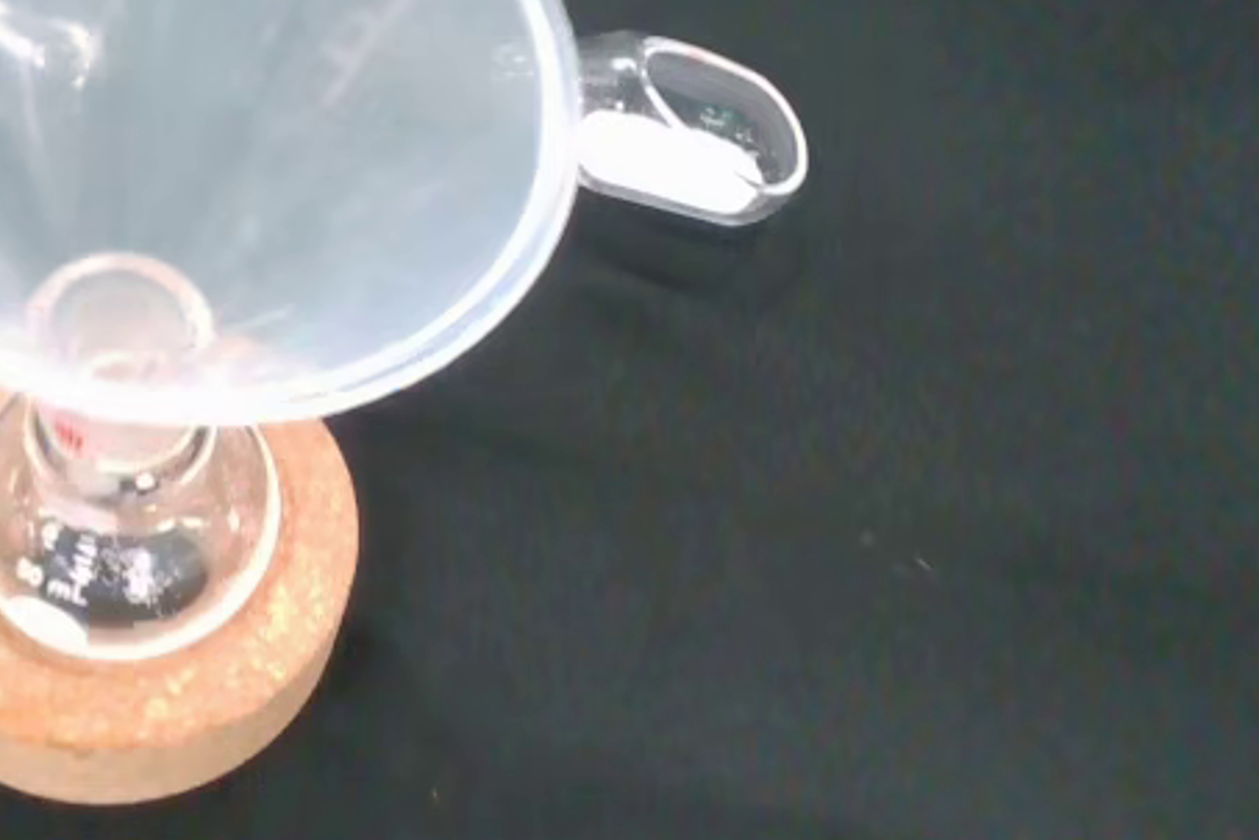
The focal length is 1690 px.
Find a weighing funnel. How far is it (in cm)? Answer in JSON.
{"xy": [696, 123], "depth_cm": 38.3}
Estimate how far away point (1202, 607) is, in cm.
37.1
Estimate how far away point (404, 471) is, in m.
0.333
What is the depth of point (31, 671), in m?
0.265
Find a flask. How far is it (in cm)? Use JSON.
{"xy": [120, 543], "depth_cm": 26.3}
